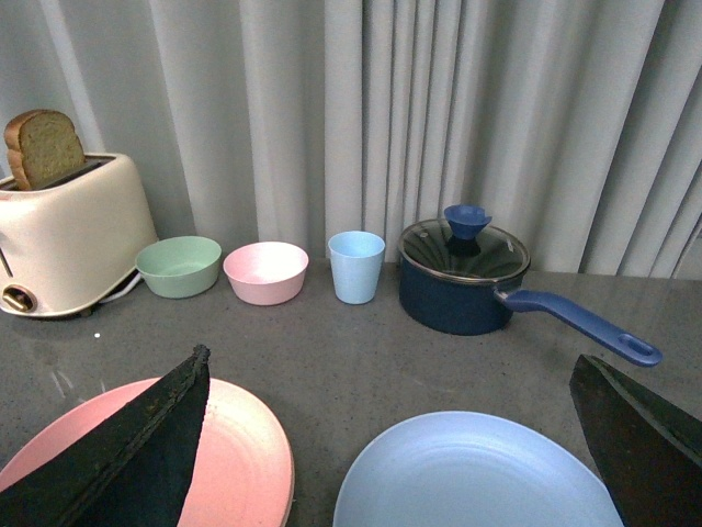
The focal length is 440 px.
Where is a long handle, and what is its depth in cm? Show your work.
Pixel: (603, 332)
Endpoints: (510, 292), (661, 357)
Apparent span = sqrt((661 - 510)**2 + (357 - 292)**2) = 164 px
Physical span ~ 16.3 cm
Depth = focal length * physical span / apparent span = 440 * 16.3 / 164 = 43.7 cm
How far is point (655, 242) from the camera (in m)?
0.635
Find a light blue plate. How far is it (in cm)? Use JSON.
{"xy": [444, 469], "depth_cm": 37.6}
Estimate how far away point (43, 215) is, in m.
0.485
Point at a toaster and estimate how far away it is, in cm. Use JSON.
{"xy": [74, 235], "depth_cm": 52.2}
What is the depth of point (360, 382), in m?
0.472
